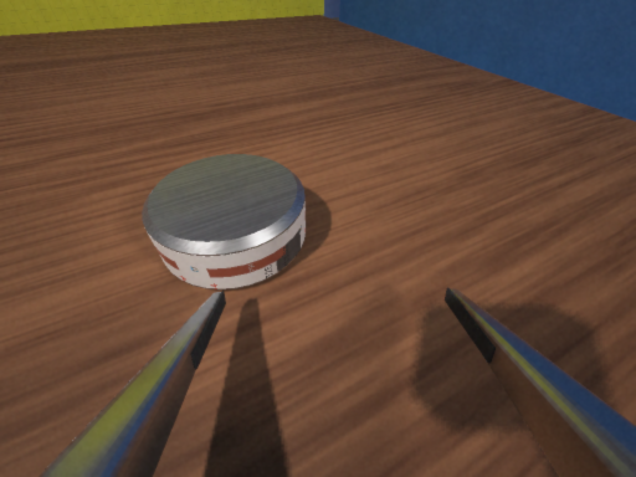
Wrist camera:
### How much should the hand move in the plane perpendicular to the gripper's axis to point right at the can near x=226, y=220?
5.1 cm left; 2.8 cm up

### Distance the end effector must still advance to draw level with the can near x=226, y=220?
2.3 cm

### What distance along the pointing axis separates the jaws from the point at x=472, y=198?
9.6 cm

### On which side, left or right, of the fingers is the point at x=472, y=198?
right

